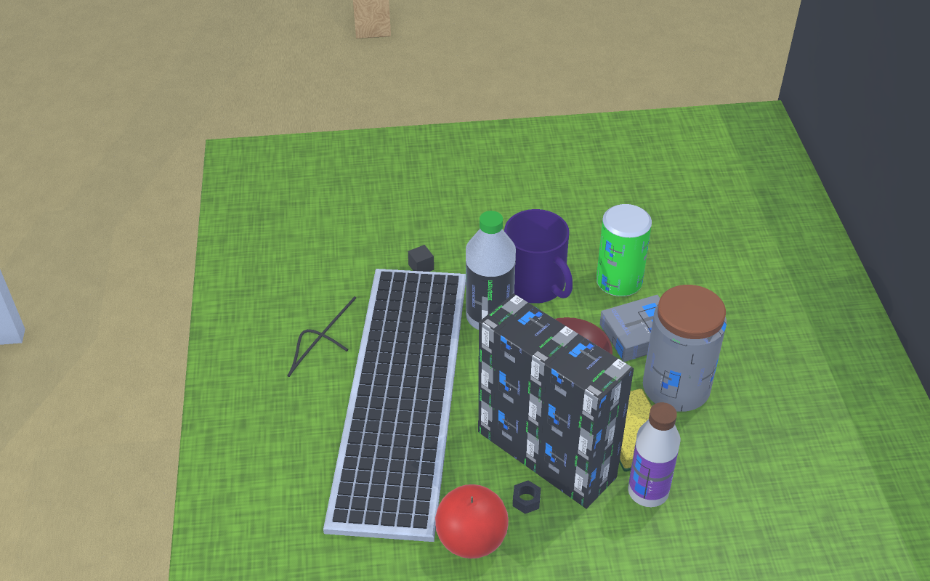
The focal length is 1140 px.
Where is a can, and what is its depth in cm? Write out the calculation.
Position in the image: (623, 249)
Edges: (618, 296), (629, 204)
Size in pixels = √((629 − 618)² + (296 − 204)²) = 93 px
Actual size ≈ 13.2 cm
Distance from the camera = focal length × actual size ÷ size in pixels = 1140 × 13.2 ÷ 93 = 161.8 cm
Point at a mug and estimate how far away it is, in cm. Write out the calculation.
Position in the image: (541, 267)
Edges: (533, 209), (548, 300)
Size in pixels = √((548 − 533)² + (300 − 209)²) = 92 px
Actual size ≈ 12.9 cm
Distance from the camera = focal length × actual size ÷ size in pixels = 1140 × 12.9 ÷ 92 = 159.8 cm
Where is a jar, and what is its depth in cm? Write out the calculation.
Position in the image: (684, 346)
Edges: (650, 339), (718, 355)
Size in pixels = √((718 − 650)² + (355 − 339)²) = 70 px
Actual size ≈ 8.5 cm
Distance from the camera = focal length × actual size ÷ size in pixels = 1140 × 8.5 ÷ 70 = 138.4 cm
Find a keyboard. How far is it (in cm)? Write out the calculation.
Position in the image: (399, 409)
Edges: (349, 398), (450, 410)
Size in pixels = √((450 − 349)² + (410 − 398)²) = 102 px
Actual size ≈ 13.0 cm
Distance from the camera = focal length × actual size ÷ size in pixels = 1140 × 13.0 ÷ 102 = 145.3 cm
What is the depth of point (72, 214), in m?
3.005
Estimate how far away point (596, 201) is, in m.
1.752
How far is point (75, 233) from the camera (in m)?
2.954
